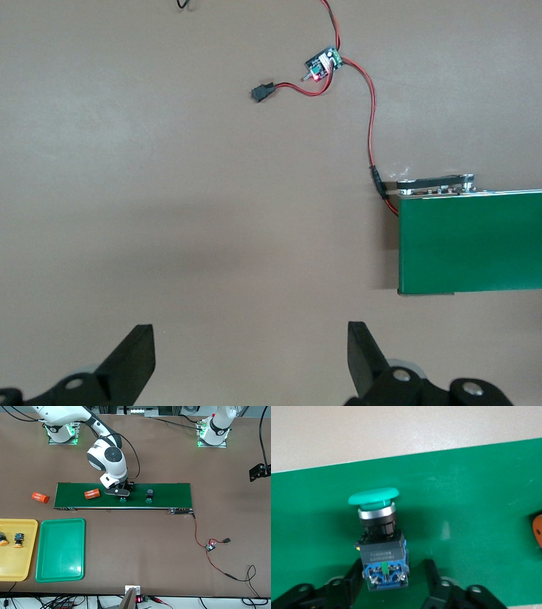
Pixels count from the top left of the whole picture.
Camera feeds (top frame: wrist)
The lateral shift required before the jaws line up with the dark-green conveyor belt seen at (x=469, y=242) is 29.8 cm right.
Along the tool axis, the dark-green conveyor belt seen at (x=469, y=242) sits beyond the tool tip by 31.5 cm.
